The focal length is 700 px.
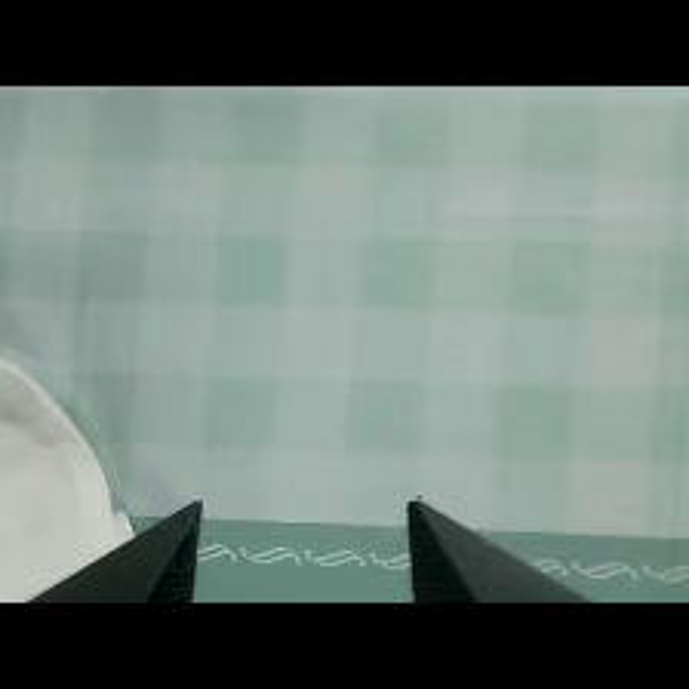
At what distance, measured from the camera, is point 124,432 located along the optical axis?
395 mm

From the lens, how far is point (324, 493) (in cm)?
38.2

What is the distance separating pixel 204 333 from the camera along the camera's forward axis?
0.39m

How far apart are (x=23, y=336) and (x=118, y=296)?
0.195 feet

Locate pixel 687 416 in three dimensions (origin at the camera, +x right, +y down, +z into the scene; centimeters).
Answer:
(20.4, 1.7, 37.2)

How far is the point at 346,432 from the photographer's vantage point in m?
0.38

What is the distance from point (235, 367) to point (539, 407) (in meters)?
0.17

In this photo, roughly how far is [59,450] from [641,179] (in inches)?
13.83

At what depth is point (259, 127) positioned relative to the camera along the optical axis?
1.302 ft

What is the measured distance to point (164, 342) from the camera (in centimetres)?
39.5

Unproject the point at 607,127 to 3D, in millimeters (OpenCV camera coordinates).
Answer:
(167, -139, 384)

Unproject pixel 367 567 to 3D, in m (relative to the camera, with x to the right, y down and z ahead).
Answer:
(0.037, 0.098, 0.376)

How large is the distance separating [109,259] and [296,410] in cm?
13.7

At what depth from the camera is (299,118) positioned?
39.5cm

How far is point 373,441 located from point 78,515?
16.9cm

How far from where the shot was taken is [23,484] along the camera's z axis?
15.67 inches

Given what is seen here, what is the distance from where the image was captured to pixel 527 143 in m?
0.39

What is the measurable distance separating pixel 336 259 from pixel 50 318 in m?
0.17
